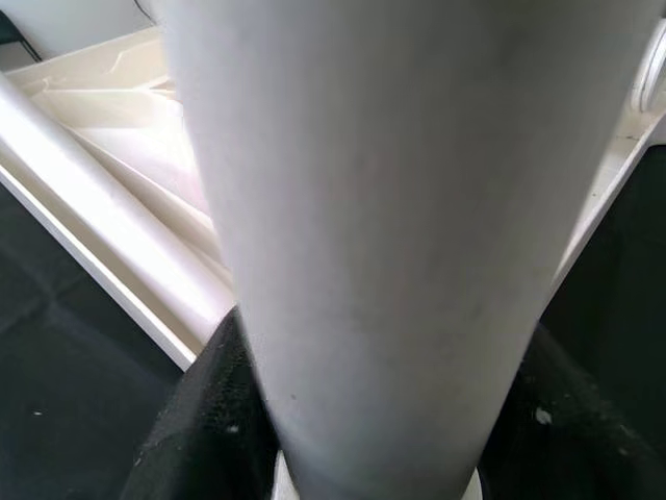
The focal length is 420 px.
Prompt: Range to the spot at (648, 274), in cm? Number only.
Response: 20.7

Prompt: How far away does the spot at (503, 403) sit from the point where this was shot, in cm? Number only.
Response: 6.2

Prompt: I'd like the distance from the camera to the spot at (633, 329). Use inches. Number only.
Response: 7.3

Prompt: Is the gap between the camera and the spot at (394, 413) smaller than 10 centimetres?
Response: Yes

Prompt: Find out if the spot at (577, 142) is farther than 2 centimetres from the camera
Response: Yes

